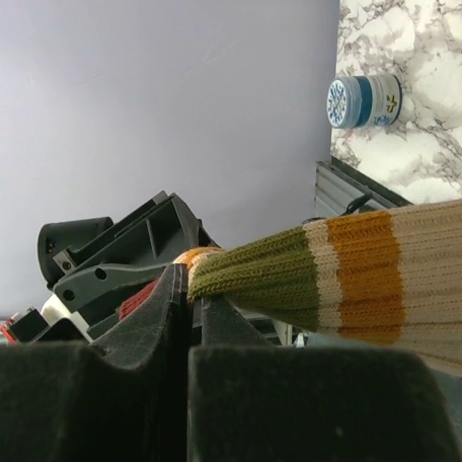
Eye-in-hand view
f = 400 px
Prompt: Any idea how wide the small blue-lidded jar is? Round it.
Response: 6 centimetres

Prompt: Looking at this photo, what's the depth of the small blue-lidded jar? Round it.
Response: 48 centimetres

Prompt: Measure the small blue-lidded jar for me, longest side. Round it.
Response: 9 centimetres

